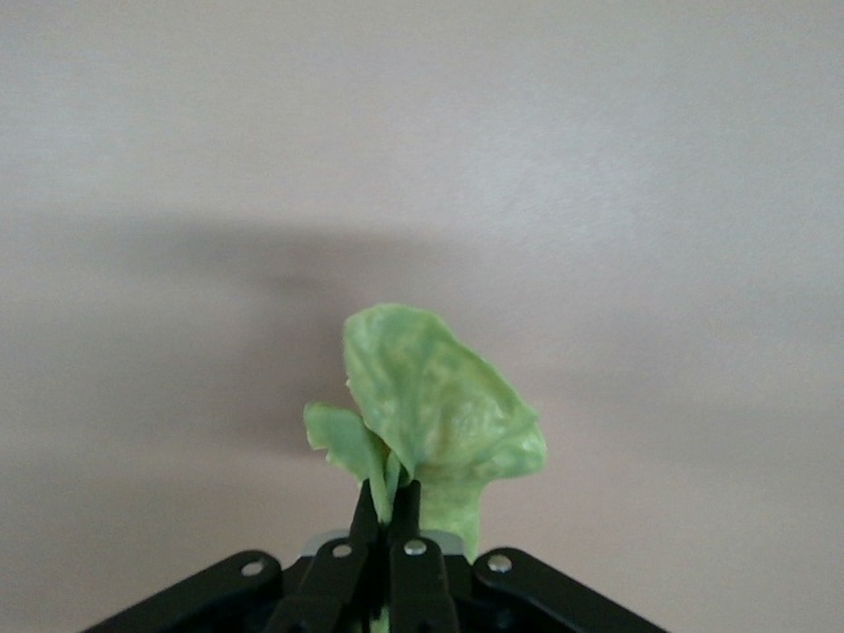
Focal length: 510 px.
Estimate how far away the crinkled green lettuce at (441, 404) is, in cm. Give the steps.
Physical size ≈ 4.8 cm
Opposite edges: (371, 481), (483, 359)
Apparent size = √((483 − 371)² + (481 − 359)²) = 166 px
Distance = focal length × physical size ÷ apparent size = 510 × 4.8 ÷ 166 = 14.7 cm
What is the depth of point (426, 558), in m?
0.112
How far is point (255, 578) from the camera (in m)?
0.105
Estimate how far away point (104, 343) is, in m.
0.315
